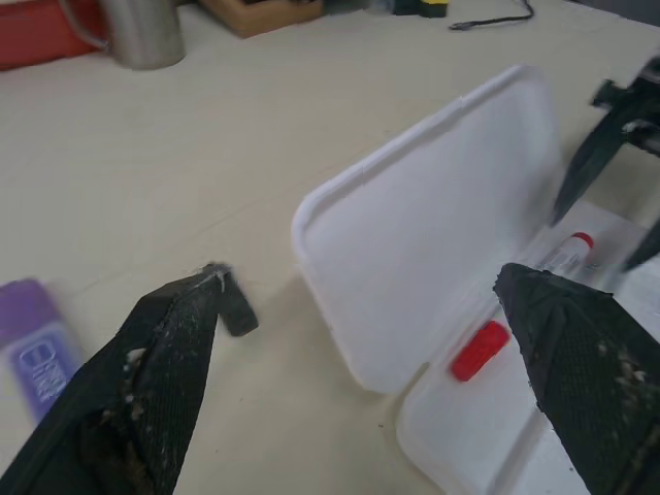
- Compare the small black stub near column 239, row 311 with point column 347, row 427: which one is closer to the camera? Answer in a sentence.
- Pretty sure it's point column 347, row 427.
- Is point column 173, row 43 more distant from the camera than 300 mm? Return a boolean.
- True
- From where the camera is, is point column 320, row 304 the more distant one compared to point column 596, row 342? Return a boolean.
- True
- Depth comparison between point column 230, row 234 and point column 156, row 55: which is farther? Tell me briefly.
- Looks like point column 156, row 55.
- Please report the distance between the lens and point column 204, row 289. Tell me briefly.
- Roughly 90 mm from the viewpoint.
